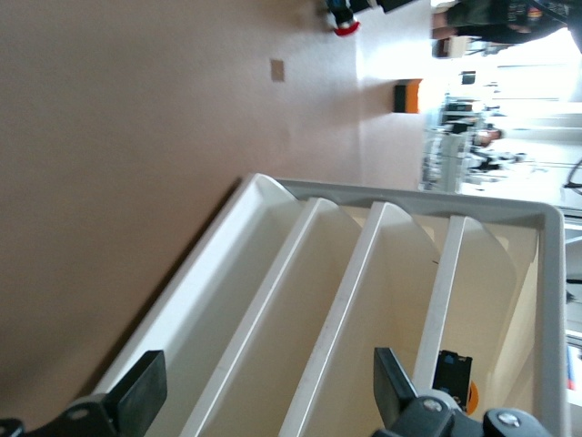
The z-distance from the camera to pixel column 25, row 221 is 20.8 cm.
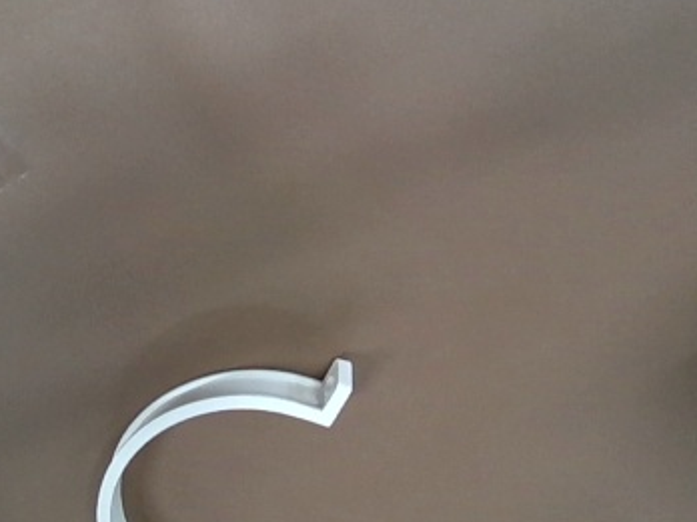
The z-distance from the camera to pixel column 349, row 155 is 35.5 cm.
